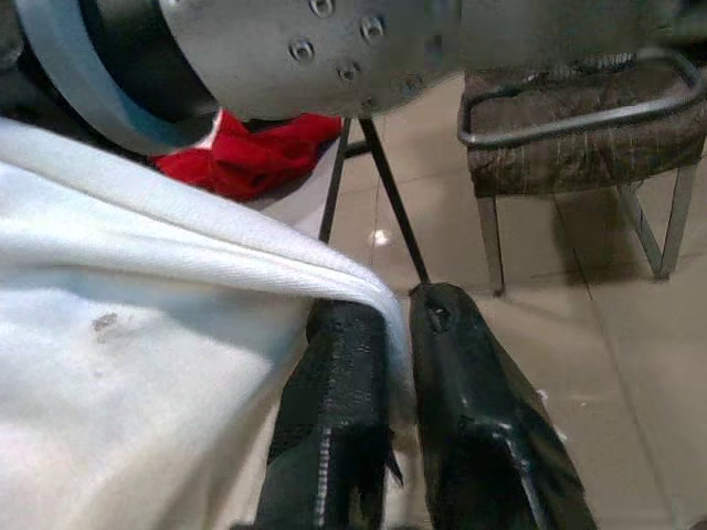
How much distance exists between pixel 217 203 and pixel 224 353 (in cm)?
2.9

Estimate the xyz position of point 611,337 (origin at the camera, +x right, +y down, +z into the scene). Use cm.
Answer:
(51.9, 14.5, 91.3)

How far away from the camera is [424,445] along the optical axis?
0.071 meters

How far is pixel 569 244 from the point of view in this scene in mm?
1091

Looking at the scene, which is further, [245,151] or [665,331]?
[665,331]

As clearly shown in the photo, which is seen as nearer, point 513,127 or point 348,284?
point 348,284

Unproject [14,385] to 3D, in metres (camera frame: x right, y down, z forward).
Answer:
(-0.061, 0.021, 0.080)

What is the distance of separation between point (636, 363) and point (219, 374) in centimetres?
98.5

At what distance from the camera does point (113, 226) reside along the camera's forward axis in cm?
8.8

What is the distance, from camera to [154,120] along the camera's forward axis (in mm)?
120

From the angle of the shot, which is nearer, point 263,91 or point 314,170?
point 263,91

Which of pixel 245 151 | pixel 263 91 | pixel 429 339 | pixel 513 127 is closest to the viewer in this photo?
pixel 429 339

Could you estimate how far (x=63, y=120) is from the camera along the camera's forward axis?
108mm

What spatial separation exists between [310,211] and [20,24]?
287mm

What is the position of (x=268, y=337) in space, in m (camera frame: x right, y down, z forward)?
(-0.017, 0.014, 0.087)

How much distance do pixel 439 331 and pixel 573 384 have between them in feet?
3.071

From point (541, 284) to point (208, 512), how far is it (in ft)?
3.479

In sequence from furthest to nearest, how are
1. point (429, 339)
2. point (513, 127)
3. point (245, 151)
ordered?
1. point (513, 127)
2. point (245, 151)
3. point (429, 339)

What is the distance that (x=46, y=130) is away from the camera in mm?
101

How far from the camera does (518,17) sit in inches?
3.80

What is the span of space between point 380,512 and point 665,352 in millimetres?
1002

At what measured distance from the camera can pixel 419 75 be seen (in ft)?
0.357

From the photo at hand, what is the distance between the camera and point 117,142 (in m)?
0.114
